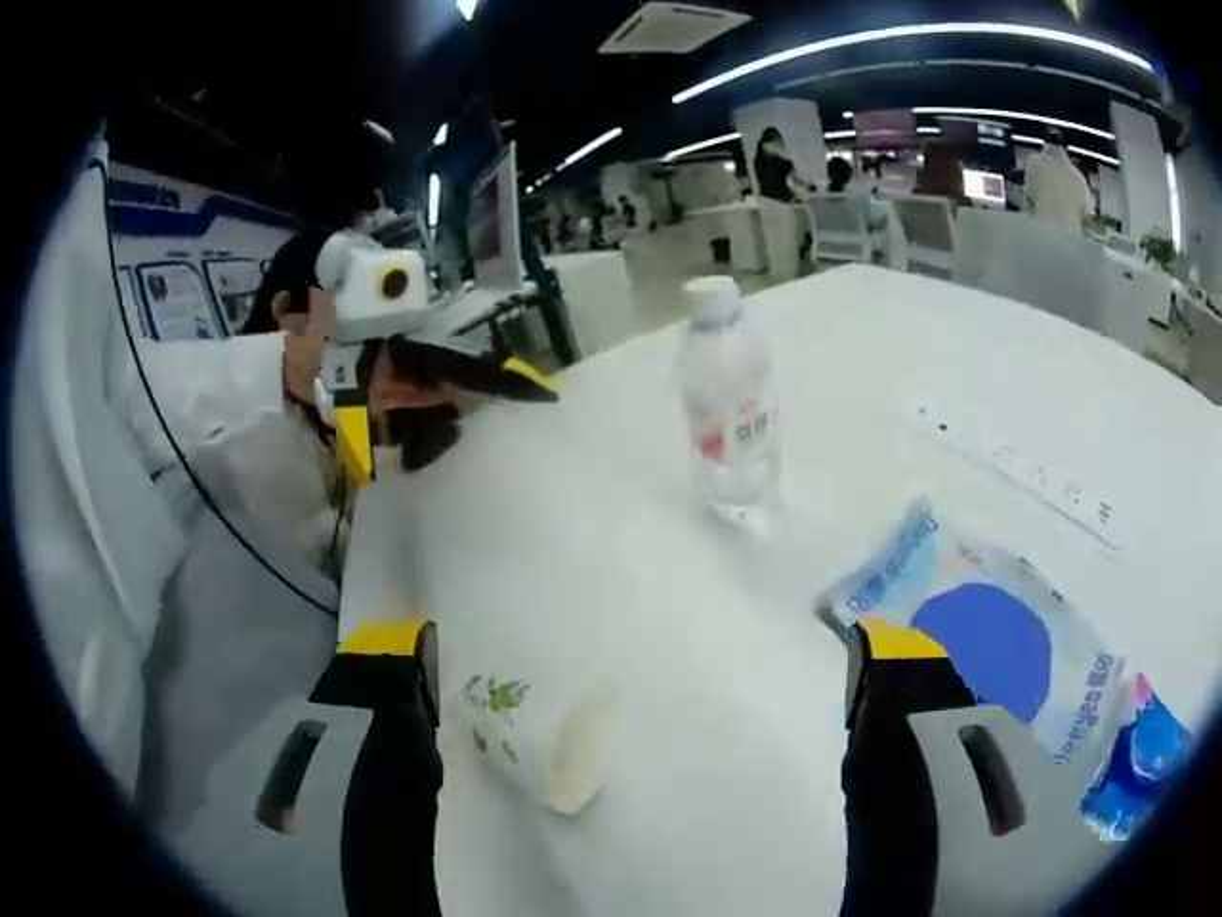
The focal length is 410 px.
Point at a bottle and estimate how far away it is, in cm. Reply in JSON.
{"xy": [728, 386], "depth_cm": 22.9}
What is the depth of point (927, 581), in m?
0.193
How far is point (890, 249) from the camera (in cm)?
234.9
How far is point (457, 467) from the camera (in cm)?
48.3
